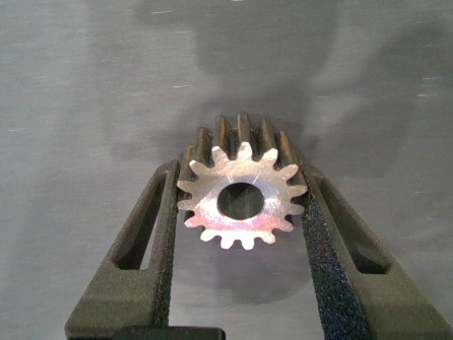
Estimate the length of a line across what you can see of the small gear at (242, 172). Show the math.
True size ≈ 4.7 cm
Edge pixels: (242, 114), (242, 245)
Size in the image = 245 − 114 = 131 px
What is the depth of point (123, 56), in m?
0.105
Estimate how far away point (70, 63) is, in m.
0.108
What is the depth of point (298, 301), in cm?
16.5
